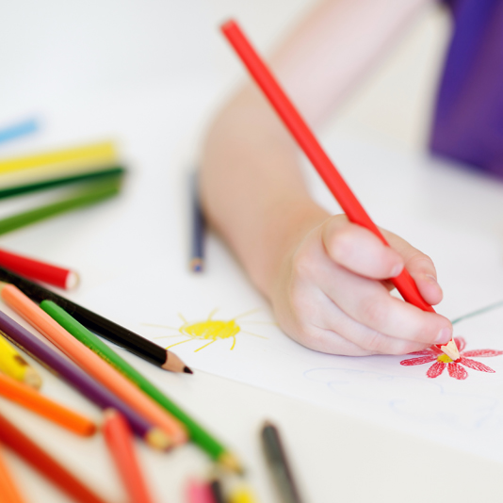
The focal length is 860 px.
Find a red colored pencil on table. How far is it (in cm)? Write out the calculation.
Pixel: (319, 157)
Opposite edges: (226, 22), (455, 358)
Apparent size = sqrt((455 - 226)^2 + (358 - 22)^2) = 407 px
Actual size: about 15.7 cm
Depth = focal length * actual size / apparent size = 860 * 15.7 / 407 = 33.2 cm
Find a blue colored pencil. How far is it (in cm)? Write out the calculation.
Pixel: (197, 229)
Opposite edges: (195, 172), (198, 271)
Apparent size = sqrt((198 - 195)^2 + (271 - 172)^2) = 99 px
Actual size: about 5.1 cm
Depth = focal length * actual size / apparent size = 860 * 5.1 / 99 = 44.3 cm
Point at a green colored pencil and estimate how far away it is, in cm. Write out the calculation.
Pixel: (143, 384)
Opposite edges: (43, 301), (239, 469)
Apparent size = sqrt((239 - 43)^2 + (469 - 301)^2) = 258 px
Actual size: about 9.1 cm
Depth = focal length * actual size / apparent size = 860 * 9.1 / 258 = 30.3 cm
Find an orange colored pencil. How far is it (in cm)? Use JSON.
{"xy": [91, 363], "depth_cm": 31.2}
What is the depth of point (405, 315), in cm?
32.2
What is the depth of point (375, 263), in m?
0.312
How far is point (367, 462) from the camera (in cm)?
29.6
